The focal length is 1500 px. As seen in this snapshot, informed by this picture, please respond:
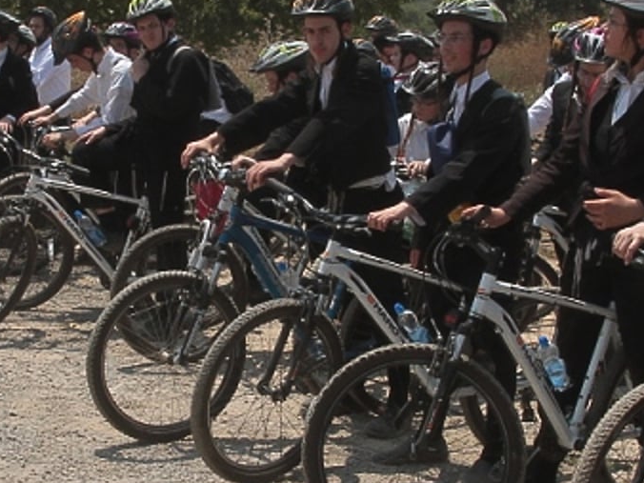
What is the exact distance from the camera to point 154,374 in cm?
700

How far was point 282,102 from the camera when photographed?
7322 millimetres

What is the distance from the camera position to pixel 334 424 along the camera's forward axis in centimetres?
549

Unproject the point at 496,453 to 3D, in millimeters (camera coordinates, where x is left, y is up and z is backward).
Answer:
(-662, -805, -5700)

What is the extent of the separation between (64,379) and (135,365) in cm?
101

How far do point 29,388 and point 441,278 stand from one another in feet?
8.82

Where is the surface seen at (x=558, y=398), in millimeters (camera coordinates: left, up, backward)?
(-885, -587, -5627)

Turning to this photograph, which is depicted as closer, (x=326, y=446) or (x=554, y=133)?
(x=326, y=446)

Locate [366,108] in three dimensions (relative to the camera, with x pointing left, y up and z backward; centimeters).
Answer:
(-20, 61, -680)

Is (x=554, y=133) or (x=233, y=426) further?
(x=554, y=133)

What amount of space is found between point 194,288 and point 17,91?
505cm

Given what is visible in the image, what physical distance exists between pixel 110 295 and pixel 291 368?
3.15 metres

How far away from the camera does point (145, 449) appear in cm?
664

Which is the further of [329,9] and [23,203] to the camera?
[23,203]

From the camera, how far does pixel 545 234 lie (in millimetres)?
8814

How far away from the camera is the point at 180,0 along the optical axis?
85.1 ft

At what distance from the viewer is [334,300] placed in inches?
241

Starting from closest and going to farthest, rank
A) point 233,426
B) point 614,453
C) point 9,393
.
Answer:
point 614,453 → point 233,426 → point 9,393

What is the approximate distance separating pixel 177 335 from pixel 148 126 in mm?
2254

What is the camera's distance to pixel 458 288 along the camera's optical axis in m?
5.89

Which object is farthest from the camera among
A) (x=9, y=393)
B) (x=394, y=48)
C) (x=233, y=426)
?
(x=394, y=48)

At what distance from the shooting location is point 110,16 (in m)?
26.5

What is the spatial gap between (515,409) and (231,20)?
73.5 ft
